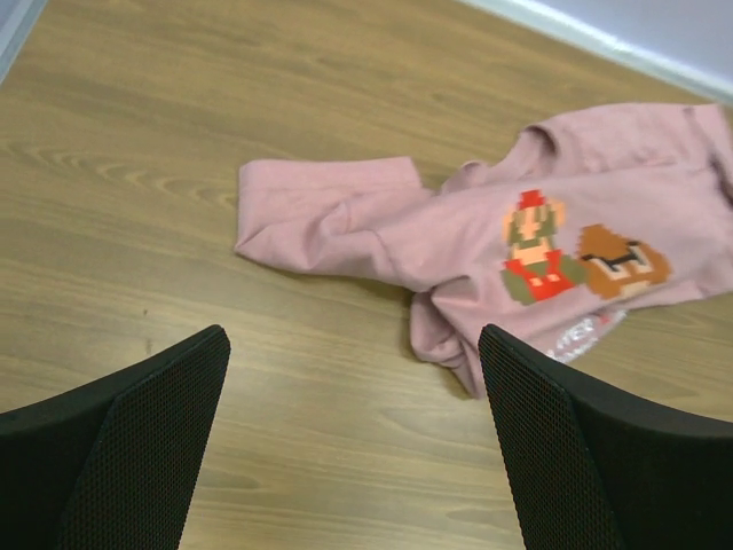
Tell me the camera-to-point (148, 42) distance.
39.2cm
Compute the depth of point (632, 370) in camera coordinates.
42.4cm
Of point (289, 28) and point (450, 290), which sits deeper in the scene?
Point (289, 28)
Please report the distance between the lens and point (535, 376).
10.1cm
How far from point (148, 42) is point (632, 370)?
53.6cm
